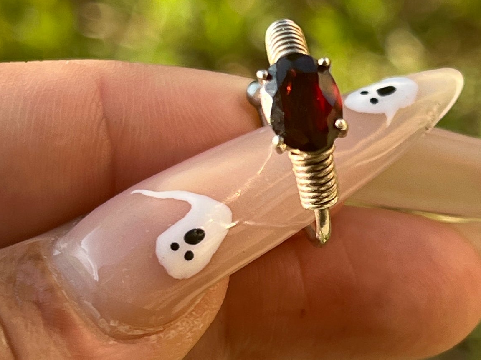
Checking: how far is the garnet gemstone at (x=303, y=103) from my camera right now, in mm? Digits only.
95
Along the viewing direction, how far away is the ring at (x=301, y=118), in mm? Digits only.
95
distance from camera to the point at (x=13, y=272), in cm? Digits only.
10.2
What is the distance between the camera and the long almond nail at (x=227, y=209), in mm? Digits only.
104
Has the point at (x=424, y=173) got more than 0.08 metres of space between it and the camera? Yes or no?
yes
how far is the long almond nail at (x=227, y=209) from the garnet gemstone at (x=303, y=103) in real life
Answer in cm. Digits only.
1.4
